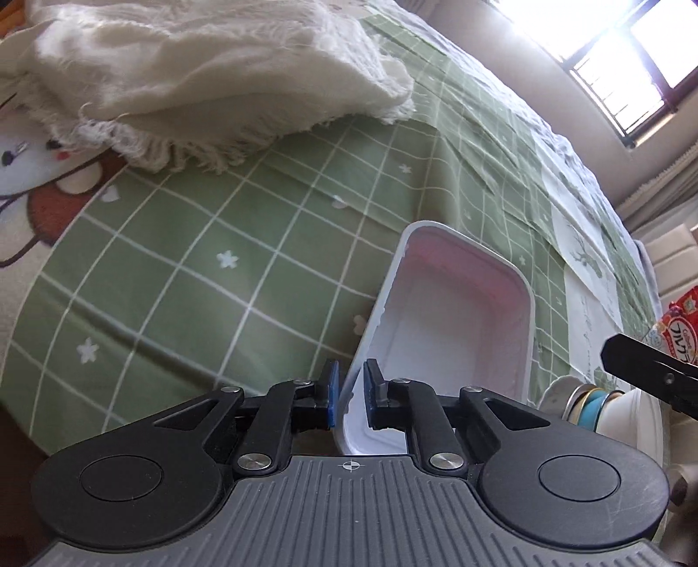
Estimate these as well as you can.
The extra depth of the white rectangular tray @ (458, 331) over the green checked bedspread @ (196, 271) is 3.3 cm.
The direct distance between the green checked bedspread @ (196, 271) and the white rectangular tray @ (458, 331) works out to 17.9 cm.
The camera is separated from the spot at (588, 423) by 20.5 cm.
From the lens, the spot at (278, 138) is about 27.7 cm away.
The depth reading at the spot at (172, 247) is 18.5 cm.
